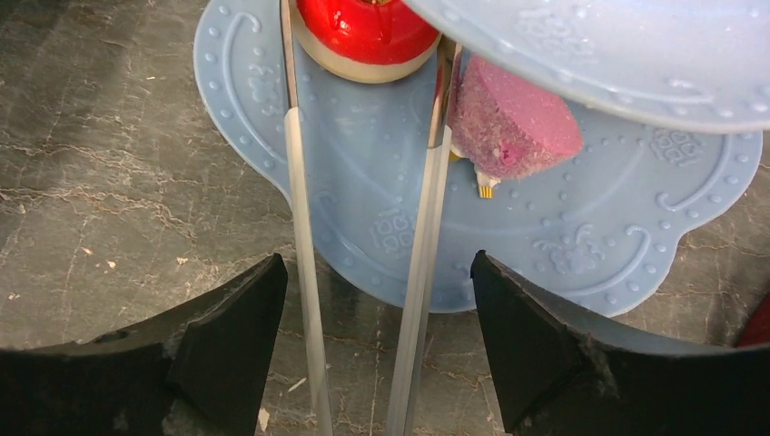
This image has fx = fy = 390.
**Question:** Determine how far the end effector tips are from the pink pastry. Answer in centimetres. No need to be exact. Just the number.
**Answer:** 7

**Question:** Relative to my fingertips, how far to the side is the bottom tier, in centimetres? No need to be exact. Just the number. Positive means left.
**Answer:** -9

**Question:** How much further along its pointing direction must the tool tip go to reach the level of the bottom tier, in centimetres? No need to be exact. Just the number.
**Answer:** 3

